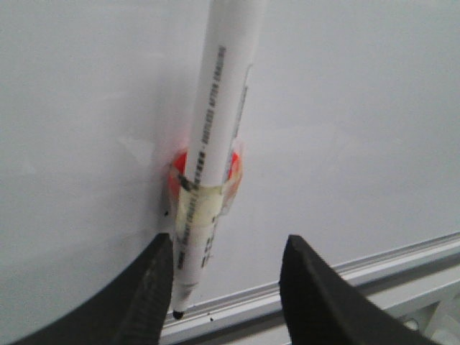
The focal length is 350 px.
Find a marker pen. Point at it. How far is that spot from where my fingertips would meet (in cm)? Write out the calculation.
Where the fingertips would meet: at (229, 258), depth ≈ 11.6 cm
Marker pen: at (235, 19), depth ≈ 9.8 cm
Ahead = object depth - fingertip depth = 9.8 - 11.6 = -1.8 cm
Right of the fingertips ≈ 0.2 cm
Down from the fingertips ≈ -7.1 cm
Total distance = √(ahead² + right² + down²) = √((-1.8)² + 0.2² + (-7.1)²) = 7.3 cm
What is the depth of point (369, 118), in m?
0.17
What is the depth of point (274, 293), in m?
0.20
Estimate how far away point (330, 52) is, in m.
0.14
